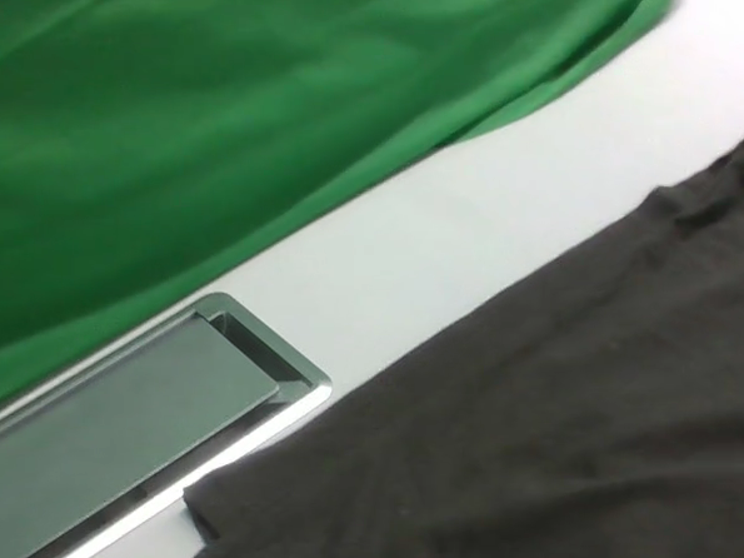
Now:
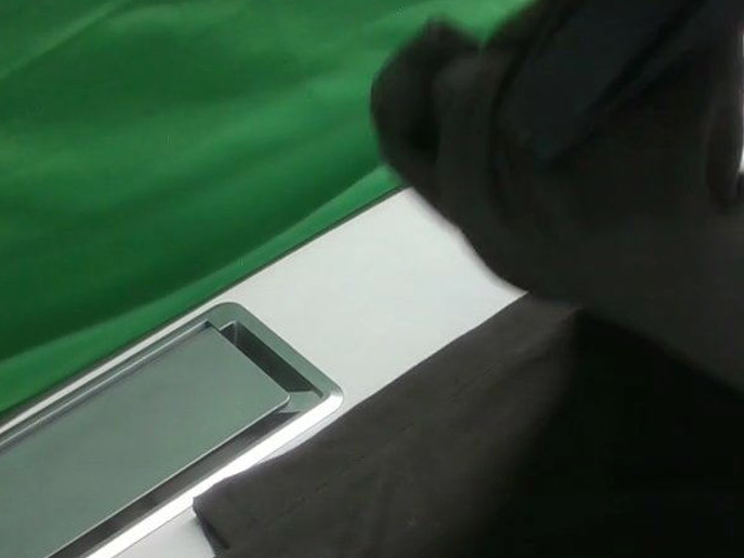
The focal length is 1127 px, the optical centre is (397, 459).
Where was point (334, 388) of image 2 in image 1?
[323, 378]
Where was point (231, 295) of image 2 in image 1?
[220, 285]
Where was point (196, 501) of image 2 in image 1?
[187, 491]
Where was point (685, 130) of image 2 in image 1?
moved
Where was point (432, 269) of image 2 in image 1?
[421, 257]
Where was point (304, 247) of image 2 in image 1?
[293, 236]
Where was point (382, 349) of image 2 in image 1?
[372, 338]
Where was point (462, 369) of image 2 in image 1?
[452, 357]
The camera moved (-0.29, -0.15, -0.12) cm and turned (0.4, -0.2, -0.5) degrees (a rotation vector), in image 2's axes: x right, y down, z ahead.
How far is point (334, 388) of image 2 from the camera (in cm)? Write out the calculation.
In image 1: (323, 378)
Lens distortion: small
Corrected for the turn = (323, 378) rotated by (-0.4, 0.2, 0.5) degrees = (328, 385)
Parallax in x = 328 − 334 = -6 px, too small to triangulate
Depth by eye ≈ 59.0 cm
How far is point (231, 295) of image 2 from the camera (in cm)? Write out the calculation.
In image 1: (220, 285)
Lens distortion: small
Corrected for the turn = (220, 285) rotated by (-0.4, 0.2, 0.5) degrees = (226, 292)
Parallax in x = 226 − 231 = -5 px, too small to triangulate
Depth by eye ≈ 65.6 cm
